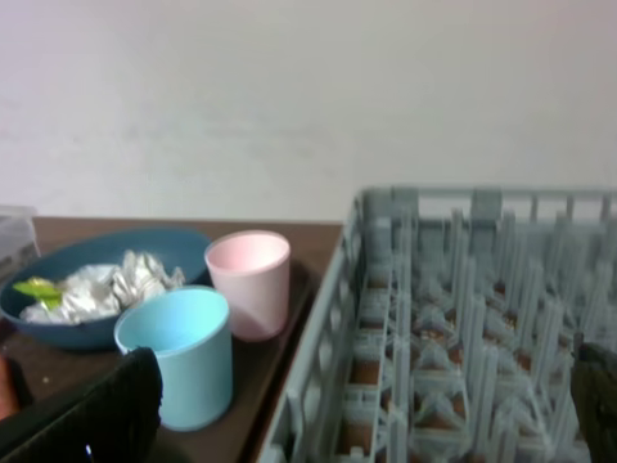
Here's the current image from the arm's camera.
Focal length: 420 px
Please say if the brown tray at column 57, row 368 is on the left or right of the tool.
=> left
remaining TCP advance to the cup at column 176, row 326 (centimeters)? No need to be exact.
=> 19
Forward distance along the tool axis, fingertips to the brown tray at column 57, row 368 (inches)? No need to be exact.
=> 8
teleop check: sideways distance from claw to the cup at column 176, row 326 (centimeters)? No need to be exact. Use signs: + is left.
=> +14
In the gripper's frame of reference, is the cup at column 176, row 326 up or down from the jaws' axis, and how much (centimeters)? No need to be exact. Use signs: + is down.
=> +13
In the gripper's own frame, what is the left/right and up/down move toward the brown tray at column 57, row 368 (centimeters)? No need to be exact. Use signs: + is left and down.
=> (+27, +19)
